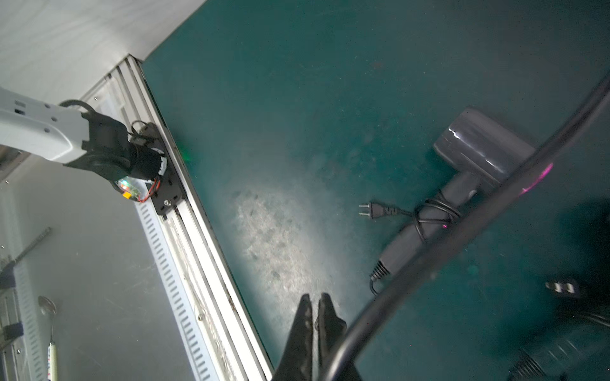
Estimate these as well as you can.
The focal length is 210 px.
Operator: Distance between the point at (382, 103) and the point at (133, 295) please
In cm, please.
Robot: That's roughly 60.8cm.
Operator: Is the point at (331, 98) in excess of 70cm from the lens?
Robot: No.
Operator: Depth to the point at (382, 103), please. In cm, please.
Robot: Around 38.1cm.
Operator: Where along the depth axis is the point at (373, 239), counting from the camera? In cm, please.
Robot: I'd say 34.6cm.
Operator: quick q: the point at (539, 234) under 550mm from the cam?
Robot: Yes.
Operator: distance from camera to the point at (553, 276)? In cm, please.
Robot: Estimated at 28.4cm.
